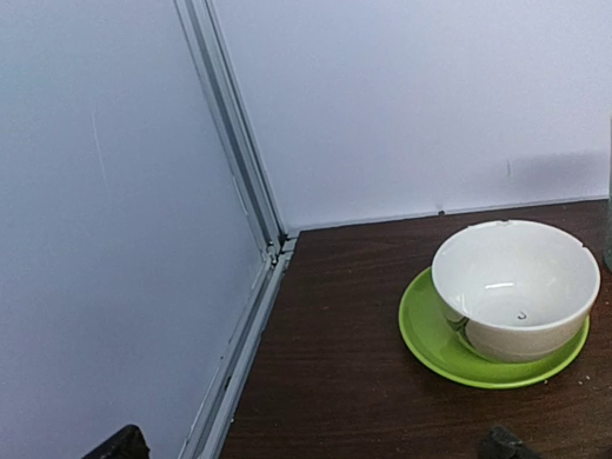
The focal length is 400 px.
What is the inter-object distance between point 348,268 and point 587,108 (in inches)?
13.60

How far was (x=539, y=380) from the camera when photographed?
22.7cm

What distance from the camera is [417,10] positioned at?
372 millimetres

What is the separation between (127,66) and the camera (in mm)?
297

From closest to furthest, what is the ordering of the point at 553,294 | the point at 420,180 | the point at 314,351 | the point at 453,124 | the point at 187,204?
1. the point at 553,294
2. the point at 314,351
3. the point at 187,204
4. the point at 453,124
5. the point at 420,180

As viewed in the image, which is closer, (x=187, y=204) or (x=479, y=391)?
(x=479, y=391)

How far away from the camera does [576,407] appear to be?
0.20 m

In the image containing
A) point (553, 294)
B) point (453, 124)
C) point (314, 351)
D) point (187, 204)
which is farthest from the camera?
point (453, 124)

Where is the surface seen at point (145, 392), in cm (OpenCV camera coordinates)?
(-12.2, 12.2, 26.4)

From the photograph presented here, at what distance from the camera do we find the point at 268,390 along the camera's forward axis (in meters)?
0.29

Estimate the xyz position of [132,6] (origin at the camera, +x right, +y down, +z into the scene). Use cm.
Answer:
(-16.0, -20.8, 30.3)

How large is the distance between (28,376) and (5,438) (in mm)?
39

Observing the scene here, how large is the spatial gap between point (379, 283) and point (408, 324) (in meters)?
0.08

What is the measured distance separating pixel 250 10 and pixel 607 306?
1.534ft

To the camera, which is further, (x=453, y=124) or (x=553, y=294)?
(x=453, y=124)

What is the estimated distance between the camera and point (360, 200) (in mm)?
497

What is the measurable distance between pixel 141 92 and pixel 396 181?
12.09 inches

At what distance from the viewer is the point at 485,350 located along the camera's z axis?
0.726 ft

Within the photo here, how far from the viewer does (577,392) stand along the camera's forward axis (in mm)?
208

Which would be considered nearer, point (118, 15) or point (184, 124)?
point (118, 15)

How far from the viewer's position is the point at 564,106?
0.38 meters

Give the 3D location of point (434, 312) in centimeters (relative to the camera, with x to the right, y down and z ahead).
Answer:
(10.1, 6.4, 29.3)

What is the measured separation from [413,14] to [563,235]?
277 mm
